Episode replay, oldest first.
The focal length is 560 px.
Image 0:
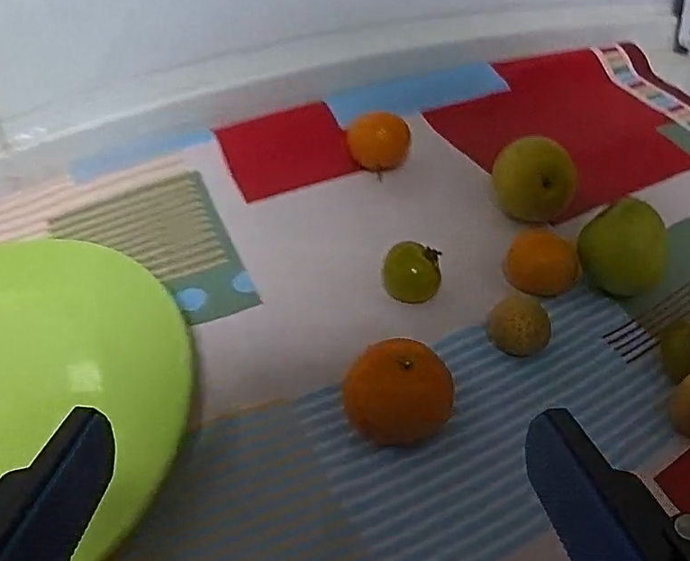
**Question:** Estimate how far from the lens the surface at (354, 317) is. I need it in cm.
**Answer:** 26.6 cm.

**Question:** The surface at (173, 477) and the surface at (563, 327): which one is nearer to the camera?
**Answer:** The surface at (173, 477).

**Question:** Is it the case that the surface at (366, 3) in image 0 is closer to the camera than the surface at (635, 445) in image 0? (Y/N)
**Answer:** N.

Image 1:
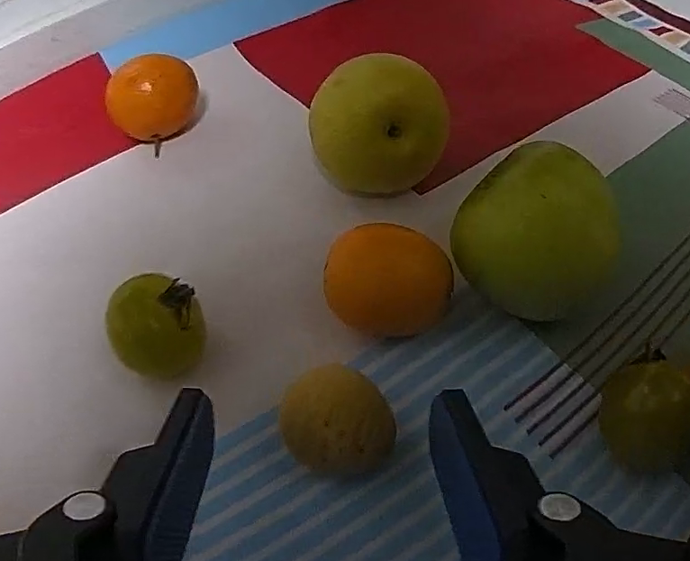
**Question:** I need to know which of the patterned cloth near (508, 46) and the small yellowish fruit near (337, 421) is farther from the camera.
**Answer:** The patterned cloth.

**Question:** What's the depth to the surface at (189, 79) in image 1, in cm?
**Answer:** 21.9 cm.

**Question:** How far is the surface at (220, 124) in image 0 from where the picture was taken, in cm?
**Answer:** 38.9 cm.

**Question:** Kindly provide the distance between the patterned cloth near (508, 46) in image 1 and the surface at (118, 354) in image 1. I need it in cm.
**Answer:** 24.7 cm.

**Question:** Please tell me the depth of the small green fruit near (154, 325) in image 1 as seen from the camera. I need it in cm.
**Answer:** 14.1 cm.

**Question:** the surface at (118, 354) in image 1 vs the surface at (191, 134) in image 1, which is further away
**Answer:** The surface at (191, 134) in image 1.

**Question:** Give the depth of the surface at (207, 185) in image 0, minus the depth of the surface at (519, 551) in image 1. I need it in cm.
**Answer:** 28.1 cm.

